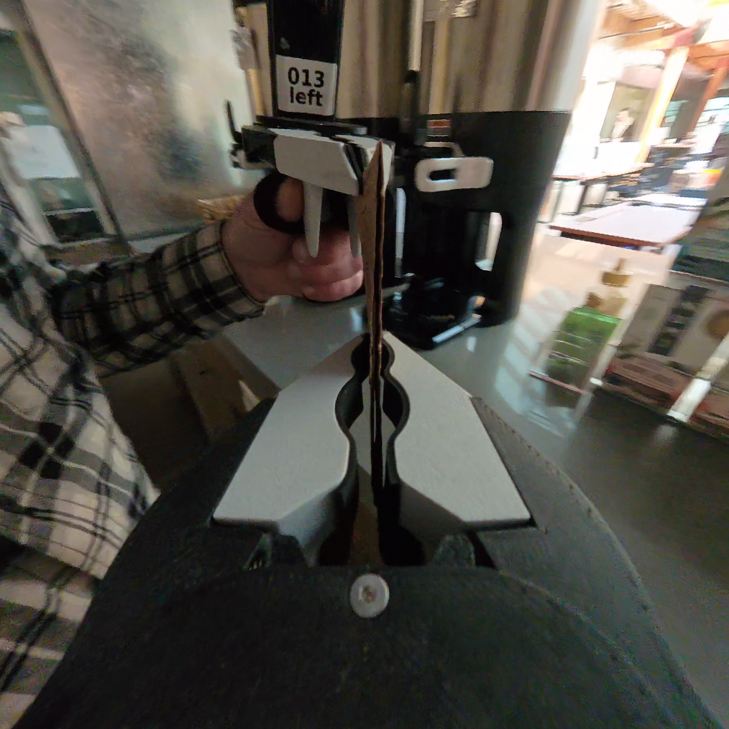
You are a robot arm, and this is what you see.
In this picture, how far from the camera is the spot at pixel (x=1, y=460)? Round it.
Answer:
0.18 m
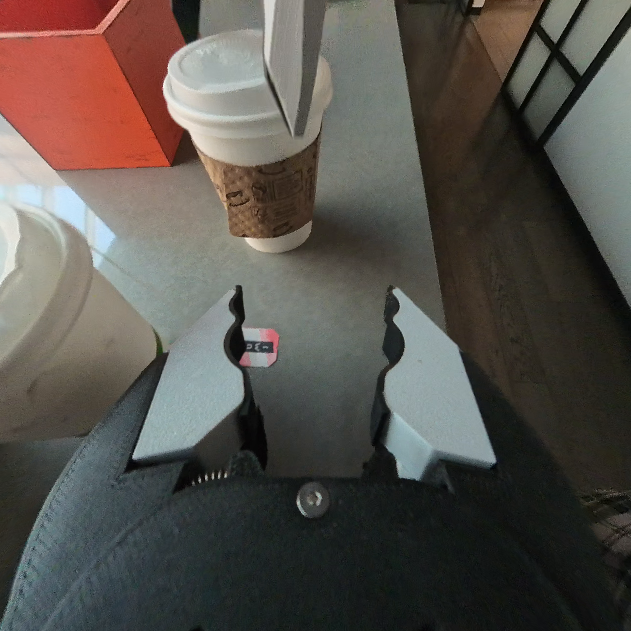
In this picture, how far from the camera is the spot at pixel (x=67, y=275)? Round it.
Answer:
0.08 m
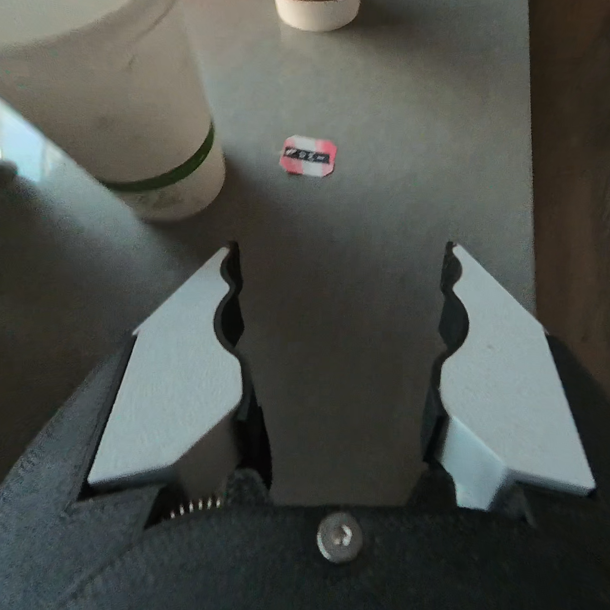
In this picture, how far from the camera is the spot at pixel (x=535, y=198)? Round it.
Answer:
1.37 m
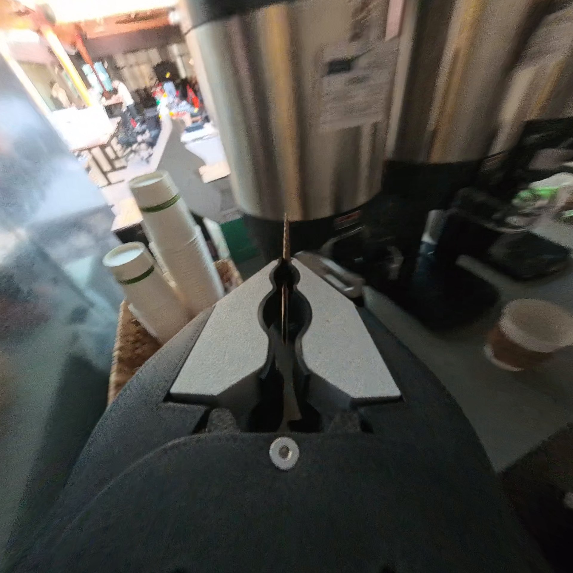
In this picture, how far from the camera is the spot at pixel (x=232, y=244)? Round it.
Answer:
0.73 m
